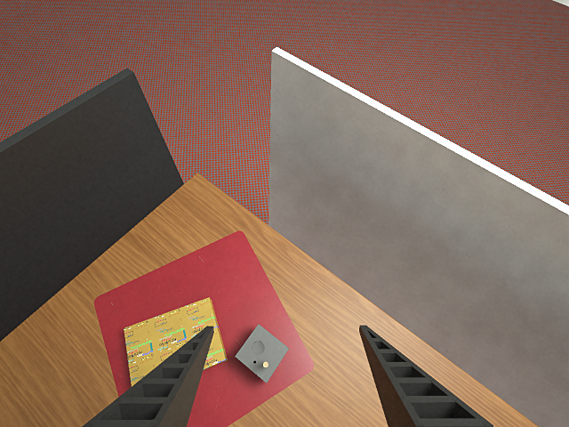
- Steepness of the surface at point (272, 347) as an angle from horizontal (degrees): 0
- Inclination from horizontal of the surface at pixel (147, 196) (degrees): 90
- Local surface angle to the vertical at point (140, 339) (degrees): 90
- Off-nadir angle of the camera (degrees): 28
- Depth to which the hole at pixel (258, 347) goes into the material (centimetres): 0.5
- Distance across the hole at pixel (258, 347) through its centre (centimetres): 2.2
